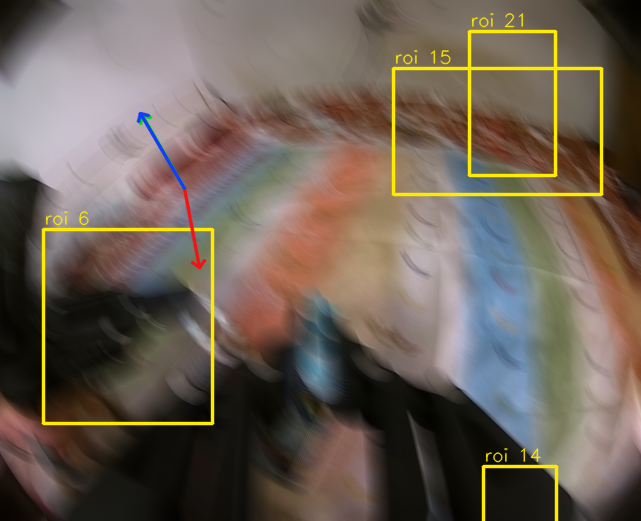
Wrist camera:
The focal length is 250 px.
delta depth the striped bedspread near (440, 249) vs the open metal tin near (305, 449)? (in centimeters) 15.6 centimetres
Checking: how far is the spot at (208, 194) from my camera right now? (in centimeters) 58.0 centimetres
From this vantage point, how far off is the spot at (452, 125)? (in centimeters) 66.8 centimetres
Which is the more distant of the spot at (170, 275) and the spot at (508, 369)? the spot at (170, 275)
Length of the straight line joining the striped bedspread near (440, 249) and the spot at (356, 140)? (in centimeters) 48.3 centimetres
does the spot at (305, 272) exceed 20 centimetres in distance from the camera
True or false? true
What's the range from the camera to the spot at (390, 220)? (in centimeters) 40.5 centimetres
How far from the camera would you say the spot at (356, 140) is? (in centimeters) 67.2 centimetres
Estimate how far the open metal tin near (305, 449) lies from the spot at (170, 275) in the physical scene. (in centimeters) 36.2 centimetres
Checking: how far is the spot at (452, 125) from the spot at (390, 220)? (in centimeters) 58.6 centimetres
